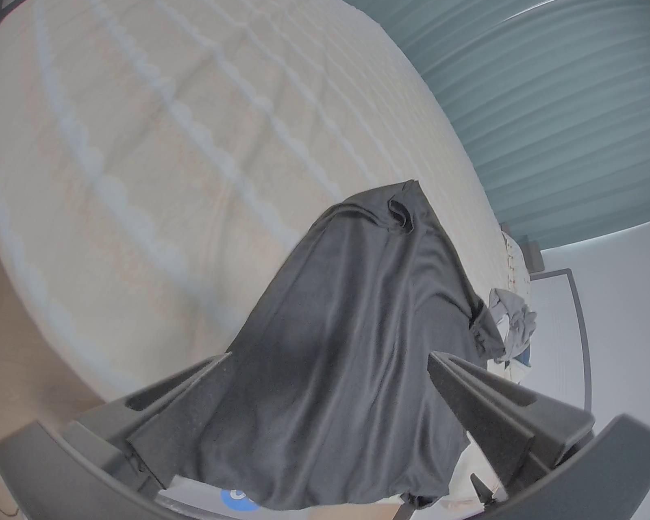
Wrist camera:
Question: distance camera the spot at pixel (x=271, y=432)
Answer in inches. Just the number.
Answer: 4.8

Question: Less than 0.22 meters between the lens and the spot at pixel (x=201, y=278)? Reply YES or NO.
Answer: YES

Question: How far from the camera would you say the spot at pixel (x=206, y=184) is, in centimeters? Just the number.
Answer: 13.1

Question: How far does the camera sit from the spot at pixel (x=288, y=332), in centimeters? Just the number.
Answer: 14.5

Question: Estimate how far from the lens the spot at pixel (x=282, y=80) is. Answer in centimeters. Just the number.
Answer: 19.2

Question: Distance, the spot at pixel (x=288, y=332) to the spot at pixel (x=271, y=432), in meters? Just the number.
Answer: 0.074

